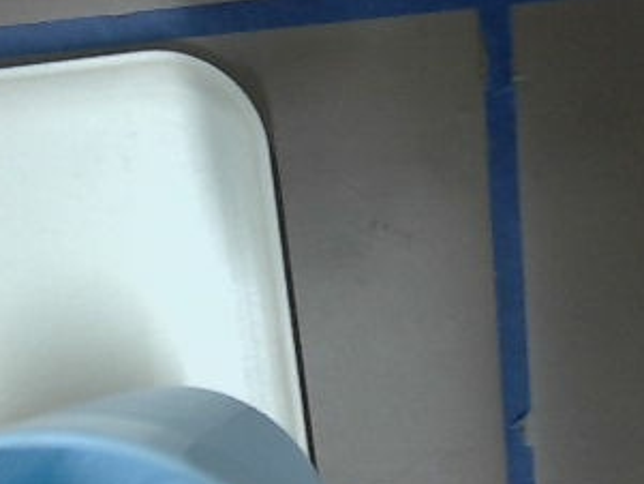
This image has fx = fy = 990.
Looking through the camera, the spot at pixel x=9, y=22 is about 314mm away.
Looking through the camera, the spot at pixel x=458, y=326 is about 346mm away.
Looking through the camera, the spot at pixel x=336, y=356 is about 349mm away.
